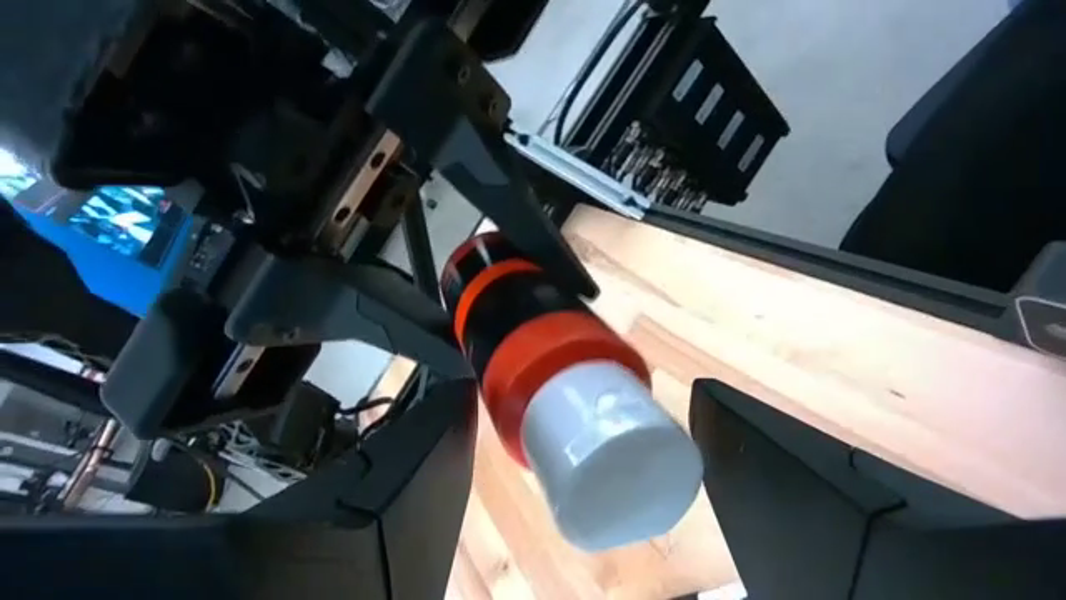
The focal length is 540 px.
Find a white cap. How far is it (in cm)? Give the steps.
Position in the image: (612, 455)
Opposite edges: (573, 367), (649, 538)
Span in pixels = sqrt((649 - 573)^2 + (538 - 367)^2) = 187 px
Physical span: about 3.0 cm
Distance from the camera = focal length * physical span / span in pixels = 540 * 3.0 / 187 = 8.7 cm
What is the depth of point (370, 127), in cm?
15.8
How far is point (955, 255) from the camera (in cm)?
43.6
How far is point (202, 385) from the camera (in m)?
0.166
